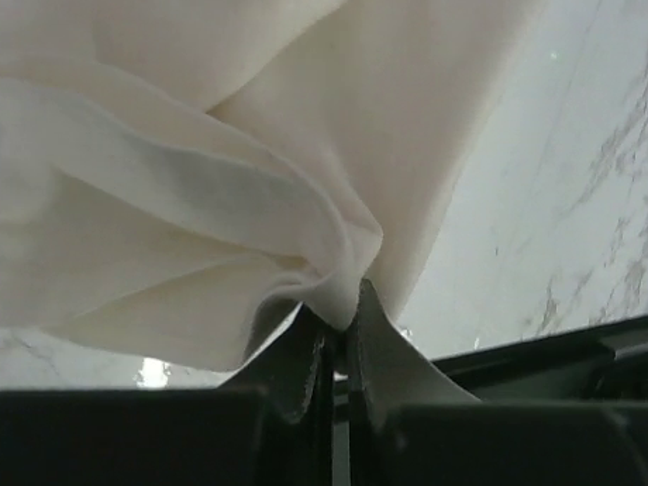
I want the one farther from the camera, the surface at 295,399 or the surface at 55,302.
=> The surface at 55,302, I'd say.
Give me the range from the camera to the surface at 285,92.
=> Roughly 19.4cm.
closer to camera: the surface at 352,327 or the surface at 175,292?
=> The surface at 352,327 is the nearer one.
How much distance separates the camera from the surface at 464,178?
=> It's about 28.3cm away.
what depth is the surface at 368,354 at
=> Roughly 9.3cm from the viewpoint.
